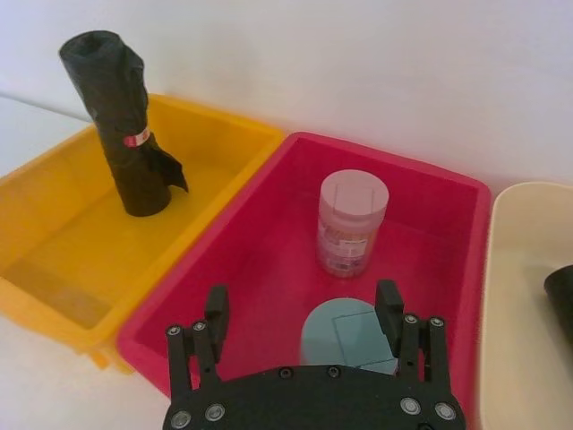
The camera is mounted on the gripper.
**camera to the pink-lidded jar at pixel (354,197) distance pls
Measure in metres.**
Somewhere near 0.256 m.

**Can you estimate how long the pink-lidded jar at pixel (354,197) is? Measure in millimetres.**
around 87 mm

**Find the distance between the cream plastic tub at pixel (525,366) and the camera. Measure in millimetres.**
I'd estimate 257 mm.

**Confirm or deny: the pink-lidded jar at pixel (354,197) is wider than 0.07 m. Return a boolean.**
false

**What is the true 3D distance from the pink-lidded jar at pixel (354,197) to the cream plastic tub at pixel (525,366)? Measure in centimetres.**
approx 17.8 cm

